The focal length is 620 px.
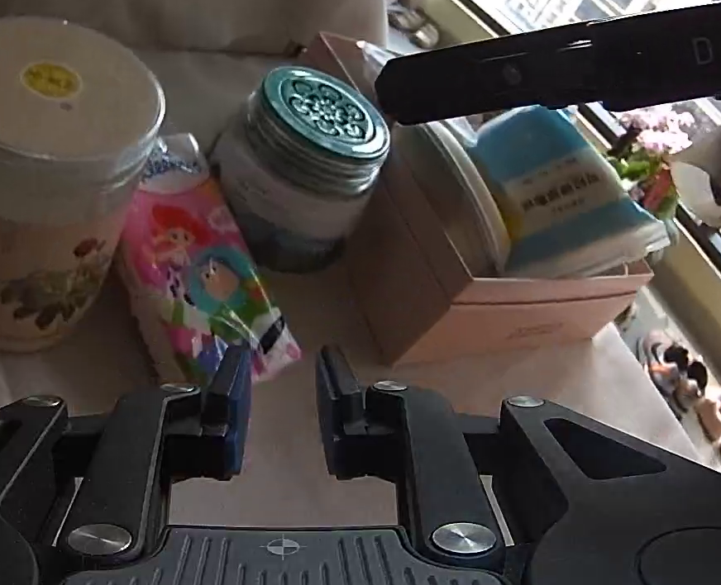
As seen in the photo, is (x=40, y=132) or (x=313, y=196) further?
(x=313, y=196)

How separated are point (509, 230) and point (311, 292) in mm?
114

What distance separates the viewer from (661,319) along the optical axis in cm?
180.2

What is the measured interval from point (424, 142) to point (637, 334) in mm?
1561

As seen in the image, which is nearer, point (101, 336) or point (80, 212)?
point (80, 212)

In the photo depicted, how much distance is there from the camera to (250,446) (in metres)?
0.240

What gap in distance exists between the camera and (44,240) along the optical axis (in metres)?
0.166

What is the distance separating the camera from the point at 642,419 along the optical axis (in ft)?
1.298

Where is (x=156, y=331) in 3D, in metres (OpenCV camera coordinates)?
(-0.076, 0.016, 0.226)

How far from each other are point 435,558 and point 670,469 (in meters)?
0.038

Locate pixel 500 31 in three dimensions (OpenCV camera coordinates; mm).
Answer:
(560, -975, 2183)

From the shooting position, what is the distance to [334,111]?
0.272 metres

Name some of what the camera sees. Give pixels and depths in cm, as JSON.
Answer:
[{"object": "pink cardboard box", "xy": [494, 288], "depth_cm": 28.4}, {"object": "green-lidded jar", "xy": [307, 164], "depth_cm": 25.4}, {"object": "Kleenex tissue pack", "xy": [200, 280], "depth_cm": 23.6}, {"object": "blue packet", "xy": [560, 189], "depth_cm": 31.8}, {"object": "tan lid", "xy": [31, 112], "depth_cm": 14.9}]

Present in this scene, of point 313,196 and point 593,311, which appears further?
point 593,311

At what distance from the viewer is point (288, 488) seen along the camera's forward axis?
0.238 metres

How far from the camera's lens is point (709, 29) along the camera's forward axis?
122 millimetres

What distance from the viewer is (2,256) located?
0.544ft

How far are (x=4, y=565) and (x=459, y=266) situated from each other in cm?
23.8
